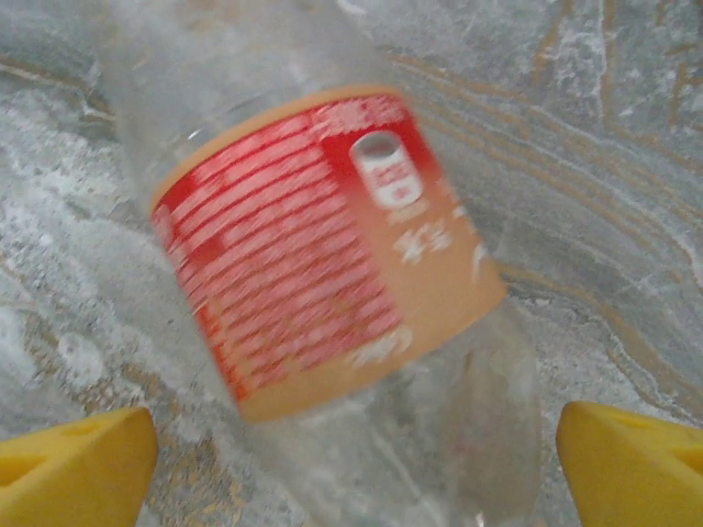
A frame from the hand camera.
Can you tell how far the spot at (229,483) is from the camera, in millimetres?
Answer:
The camera is 126 mm from the spot at (229,483).
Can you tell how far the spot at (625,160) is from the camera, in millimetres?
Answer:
The camera is 127 mm from the spot at (625,160).
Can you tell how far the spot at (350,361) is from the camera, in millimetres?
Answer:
The camera is 68 mm from the spot at (350,361).
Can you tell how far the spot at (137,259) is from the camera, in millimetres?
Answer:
The camera is 130 mm from the spot at (137,259).
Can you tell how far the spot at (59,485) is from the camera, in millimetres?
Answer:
The camera is 65 mm from the spot at (59,485).
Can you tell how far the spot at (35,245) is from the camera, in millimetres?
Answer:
The camera is 131 mm from the spot at (35,245).
